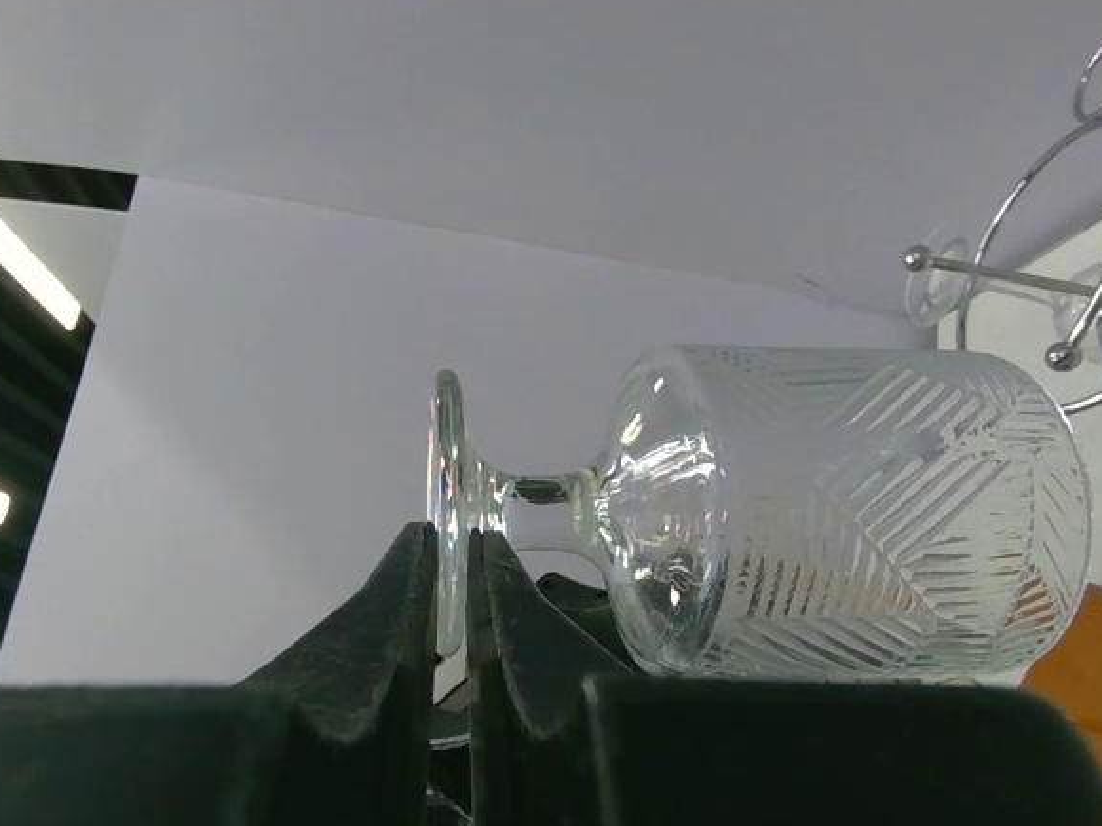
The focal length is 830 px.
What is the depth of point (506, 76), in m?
0.683
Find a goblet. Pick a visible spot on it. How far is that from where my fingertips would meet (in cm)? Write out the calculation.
Where the fingertips would meet: pixel (450, 533), depth: about 14.9 cm
Goblet: pixel (823, 513), depth: about 14.8 cm
Ahead = object depth - fingertip depth = 14.8 - 14.9 = -0.1 cm
Right of the fingertips: about 6.7 cm
Down from the fingertips: about -0.3 cm
Straight-line distance = sqrt(ahead^2 + right^2 + down^2) = sqrt((-0.1)^2 + 6.7^2 + (-0.3)^2) = 6.7 cm
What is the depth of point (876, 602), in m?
0.151
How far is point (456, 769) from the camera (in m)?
0.311
